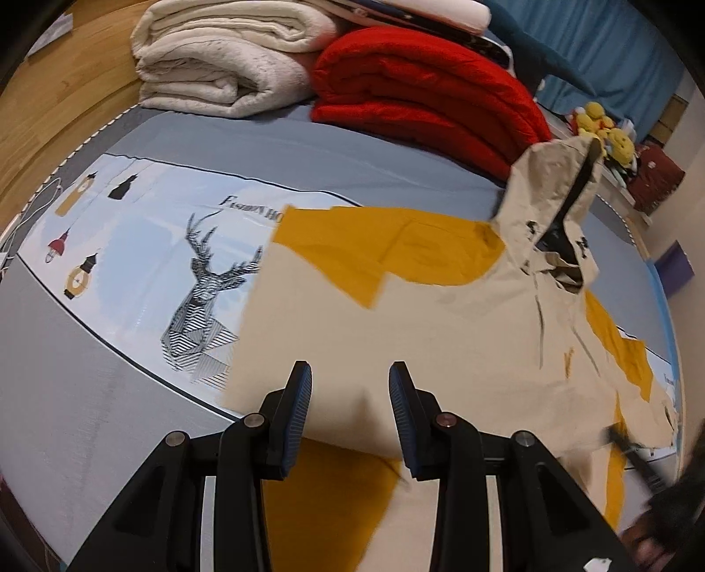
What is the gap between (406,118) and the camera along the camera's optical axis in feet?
1.463

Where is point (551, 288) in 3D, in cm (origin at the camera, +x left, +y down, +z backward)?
(-33.5, -1.6, -36.3)

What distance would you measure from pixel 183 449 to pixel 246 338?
0.195 m

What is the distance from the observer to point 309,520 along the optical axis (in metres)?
0.175

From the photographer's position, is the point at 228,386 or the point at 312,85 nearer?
the point at 228,386

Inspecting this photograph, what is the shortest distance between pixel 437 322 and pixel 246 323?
198mm

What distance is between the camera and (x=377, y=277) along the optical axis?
0.299 m

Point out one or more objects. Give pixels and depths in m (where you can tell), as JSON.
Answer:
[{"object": "bed", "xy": [110, 418]}, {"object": "beige-and-mustard hoodie", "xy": [440, 335], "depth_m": 0.273}]

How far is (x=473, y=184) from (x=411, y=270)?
32.3cm

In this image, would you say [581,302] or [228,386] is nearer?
[228,386]

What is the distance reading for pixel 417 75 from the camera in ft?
1.156

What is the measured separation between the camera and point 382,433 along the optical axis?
0.714ft

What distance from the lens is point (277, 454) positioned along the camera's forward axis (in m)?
0.066

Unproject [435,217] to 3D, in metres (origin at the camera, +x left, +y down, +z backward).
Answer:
(-0.130, -0.125, -0.391)

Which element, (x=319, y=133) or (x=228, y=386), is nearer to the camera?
(x=228, y=386)

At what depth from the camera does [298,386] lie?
9.9cm

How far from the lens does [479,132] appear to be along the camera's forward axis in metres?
0.434

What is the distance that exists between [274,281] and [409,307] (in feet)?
0.472
